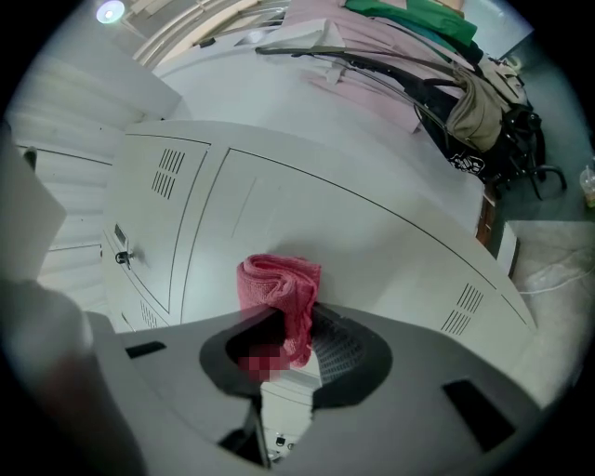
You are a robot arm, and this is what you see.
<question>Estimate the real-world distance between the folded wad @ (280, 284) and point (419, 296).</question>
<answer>0.141 meters</answer>
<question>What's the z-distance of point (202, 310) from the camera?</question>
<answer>0.148 meters</answer>
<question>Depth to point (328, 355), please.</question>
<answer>0.082 meters</answer>
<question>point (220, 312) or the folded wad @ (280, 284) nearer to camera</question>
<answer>The folded wad @ (280, 284)</answer>
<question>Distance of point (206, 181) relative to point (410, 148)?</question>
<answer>0.791 meters</answer>
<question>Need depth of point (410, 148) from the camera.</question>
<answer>0.480 meters</answer>
